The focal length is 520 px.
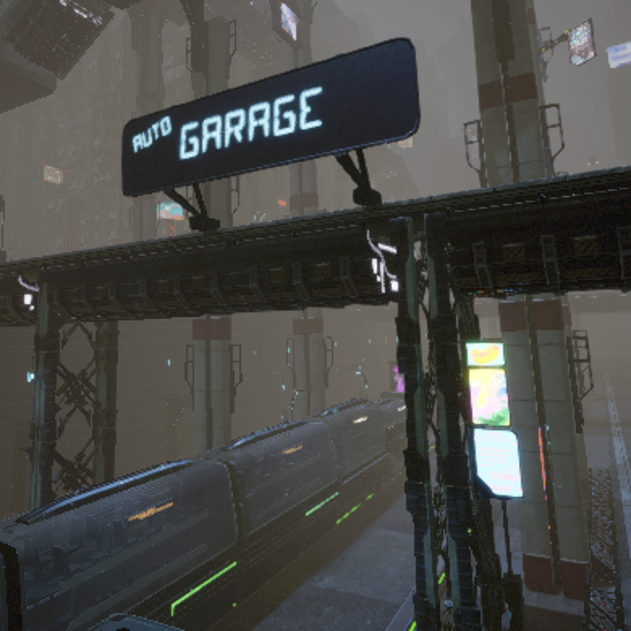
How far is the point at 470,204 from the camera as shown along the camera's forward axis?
1139 cm

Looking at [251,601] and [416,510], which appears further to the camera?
[251,601]

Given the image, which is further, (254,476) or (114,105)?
(114,105)

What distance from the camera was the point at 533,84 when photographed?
769 inches

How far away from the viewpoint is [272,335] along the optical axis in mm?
55021

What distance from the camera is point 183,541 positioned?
819 inches

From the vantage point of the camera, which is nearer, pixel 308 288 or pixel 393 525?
pixel 308 288

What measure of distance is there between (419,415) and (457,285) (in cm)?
302

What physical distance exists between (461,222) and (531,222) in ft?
4.51

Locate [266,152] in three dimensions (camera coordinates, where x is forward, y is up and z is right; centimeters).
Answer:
(1074, 353, -106)

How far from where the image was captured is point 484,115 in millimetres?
20365

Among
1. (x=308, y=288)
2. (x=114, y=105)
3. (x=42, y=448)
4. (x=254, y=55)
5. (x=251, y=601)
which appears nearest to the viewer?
(x=308, y=288)

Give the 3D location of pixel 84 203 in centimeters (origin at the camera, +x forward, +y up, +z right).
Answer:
(7691, 1743, -3515)

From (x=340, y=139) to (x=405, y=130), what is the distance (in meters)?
1.34

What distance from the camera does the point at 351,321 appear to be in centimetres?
7290

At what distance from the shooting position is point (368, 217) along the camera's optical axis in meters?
12.4

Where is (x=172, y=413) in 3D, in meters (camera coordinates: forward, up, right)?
(40.96, -7.18, -10.97)

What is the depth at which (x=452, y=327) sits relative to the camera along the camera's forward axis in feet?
38.4

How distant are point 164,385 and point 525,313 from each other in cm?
2932

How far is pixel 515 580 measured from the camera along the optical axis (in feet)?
50.5

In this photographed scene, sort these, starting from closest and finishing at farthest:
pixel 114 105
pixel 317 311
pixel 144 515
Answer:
pixel 144 515 < pixel 317 311 < pixel 114 105

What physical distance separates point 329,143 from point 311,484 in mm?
18731

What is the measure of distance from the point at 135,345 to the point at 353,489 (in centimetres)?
1936
